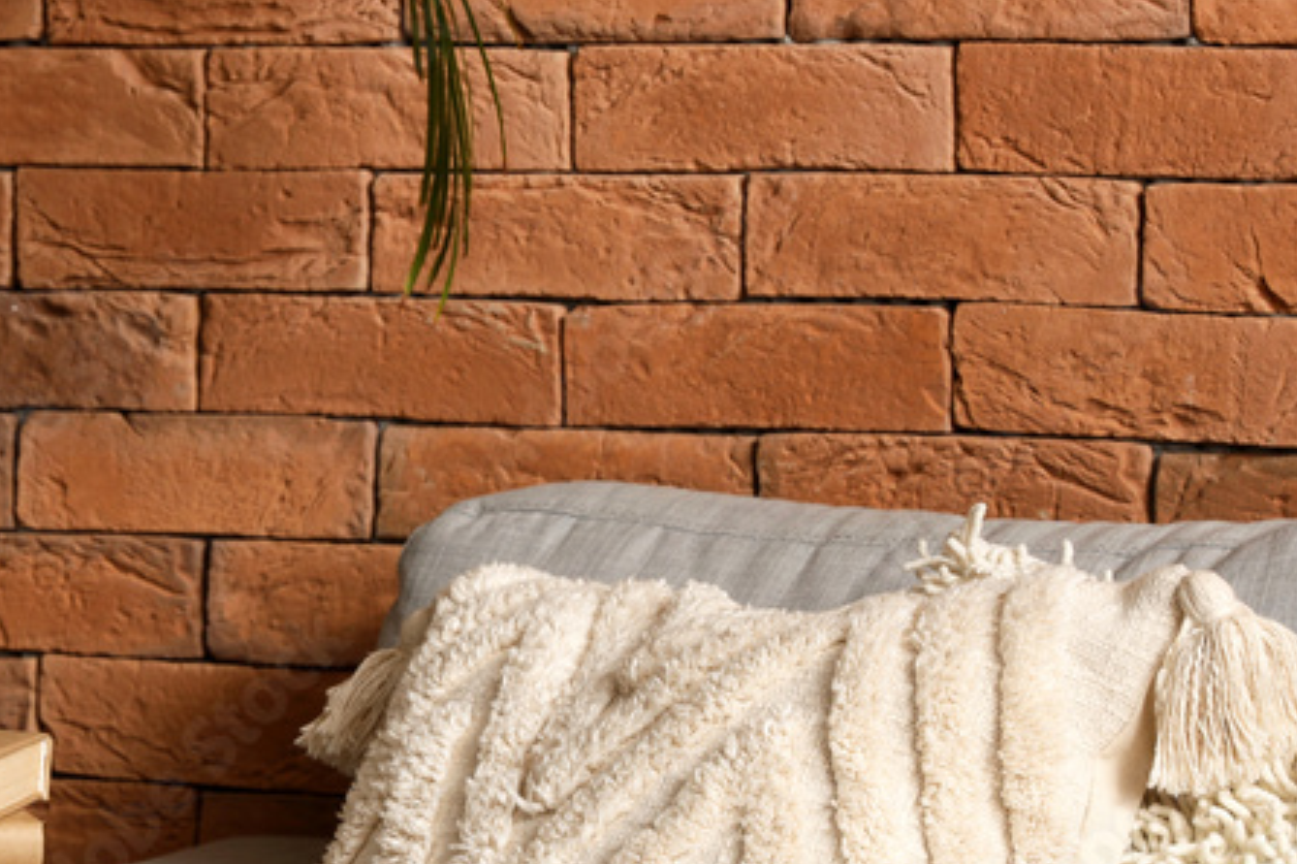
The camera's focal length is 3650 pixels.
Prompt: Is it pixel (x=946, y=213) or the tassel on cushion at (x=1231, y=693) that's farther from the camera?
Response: pixel (x=946, y=213)

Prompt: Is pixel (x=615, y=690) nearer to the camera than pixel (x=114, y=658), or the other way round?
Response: pixel (x=615, y=690)

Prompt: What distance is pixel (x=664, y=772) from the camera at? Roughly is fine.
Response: about 5 ft

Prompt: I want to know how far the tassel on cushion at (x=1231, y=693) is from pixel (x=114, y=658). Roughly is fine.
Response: about 2 ft

